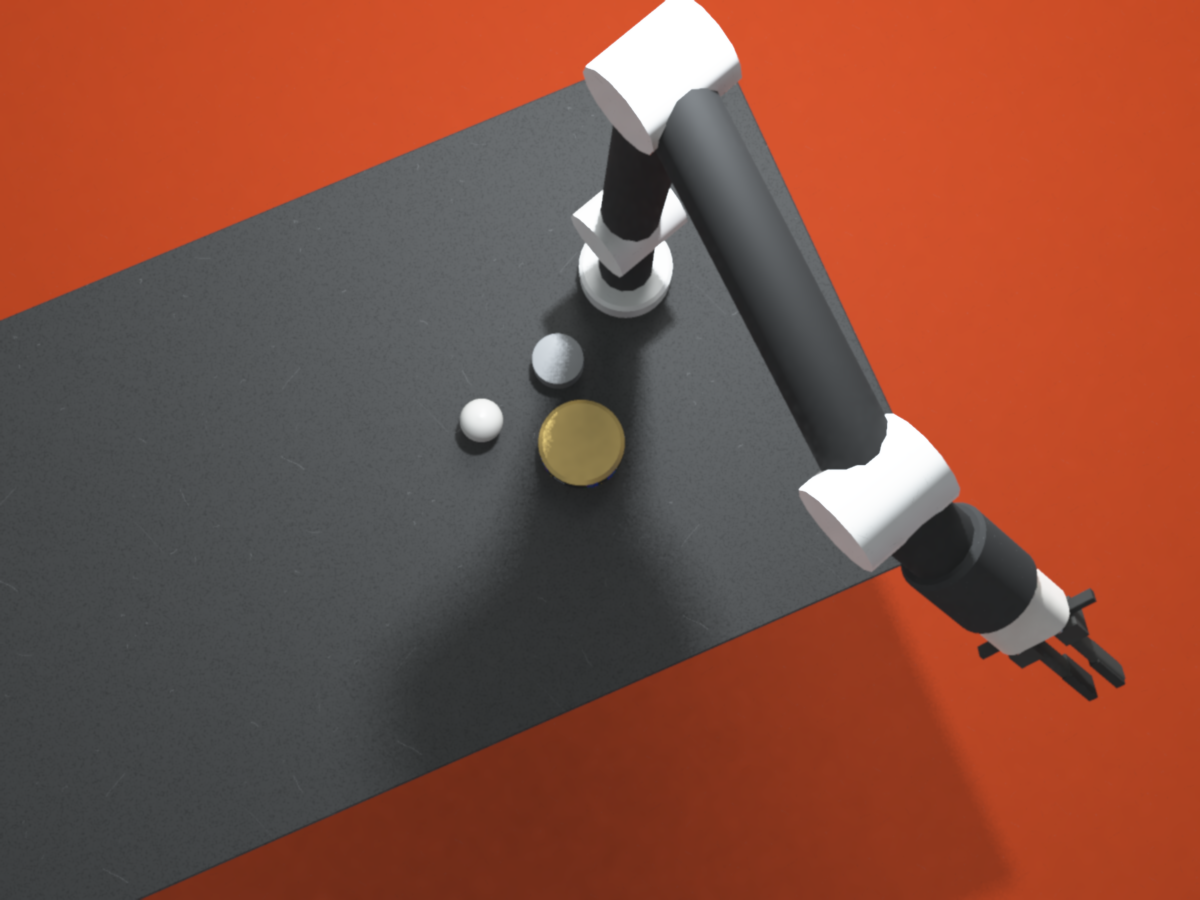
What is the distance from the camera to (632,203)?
125.1cm

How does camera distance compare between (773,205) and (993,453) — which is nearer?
(773,205)

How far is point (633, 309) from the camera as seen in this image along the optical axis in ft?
5.108

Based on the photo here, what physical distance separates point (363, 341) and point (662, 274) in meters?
0.310

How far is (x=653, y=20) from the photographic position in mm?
1010

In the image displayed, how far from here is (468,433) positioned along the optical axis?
60.58 inches

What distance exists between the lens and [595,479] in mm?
1530

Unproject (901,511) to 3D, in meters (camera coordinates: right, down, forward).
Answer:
(0.192, 0.039, 0.997)

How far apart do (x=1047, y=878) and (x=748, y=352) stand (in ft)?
3.767

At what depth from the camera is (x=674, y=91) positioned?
3.277 ft

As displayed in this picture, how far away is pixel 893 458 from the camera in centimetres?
99.9

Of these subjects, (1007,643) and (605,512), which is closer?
(1007,643)

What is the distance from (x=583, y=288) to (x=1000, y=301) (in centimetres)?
107.4

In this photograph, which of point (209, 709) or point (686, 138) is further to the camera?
point (209, 709)

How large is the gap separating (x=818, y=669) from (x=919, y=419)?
41.5 cm

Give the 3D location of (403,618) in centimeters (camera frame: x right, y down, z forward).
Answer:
(-19.4, 16.6, 154.3)

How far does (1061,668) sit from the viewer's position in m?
1.150

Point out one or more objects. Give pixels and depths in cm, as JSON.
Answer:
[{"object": "ball", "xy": [481, 420], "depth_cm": 152.9}, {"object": "cap", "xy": [558, 361], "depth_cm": 155.4}]
